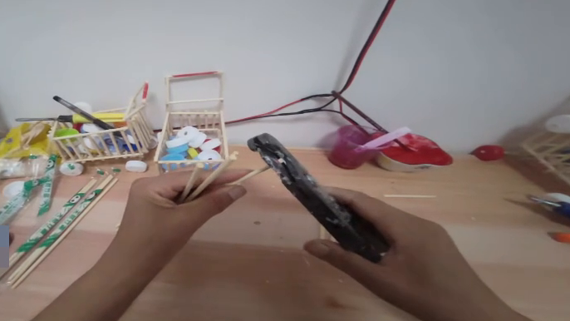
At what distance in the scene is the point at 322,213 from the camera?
0.736 ft

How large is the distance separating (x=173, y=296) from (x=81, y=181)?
23.1 cm

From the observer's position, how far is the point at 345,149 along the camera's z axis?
1.505 ft

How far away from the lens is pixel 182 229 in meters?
0.19

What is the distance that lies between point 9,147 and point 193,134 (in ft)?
0.95

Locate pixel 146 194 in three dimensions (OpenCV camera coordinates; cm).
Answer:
(-10.0, 3.6, 18.3)

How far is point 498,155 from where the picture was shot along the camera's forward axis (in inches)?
22.52

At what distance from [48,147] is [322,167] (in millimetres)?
431

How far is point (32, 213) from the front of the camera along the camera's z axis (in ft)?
0.85

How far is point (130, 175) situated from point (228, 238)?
0.586 feet

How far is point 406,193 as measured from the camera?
467 millimetres

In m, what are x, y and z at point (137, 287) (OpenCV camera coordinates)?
(-0.099, 0.119, 0.173)

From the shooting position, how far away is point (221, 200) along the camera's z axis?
0.689 ft

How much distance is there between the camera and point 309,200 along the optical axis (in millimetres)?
220

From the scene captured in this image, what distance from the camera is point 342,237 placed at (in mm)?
232

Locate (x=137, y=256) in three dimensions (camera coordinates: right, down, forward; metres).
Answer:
(-0.098, 0.089, 0.169)
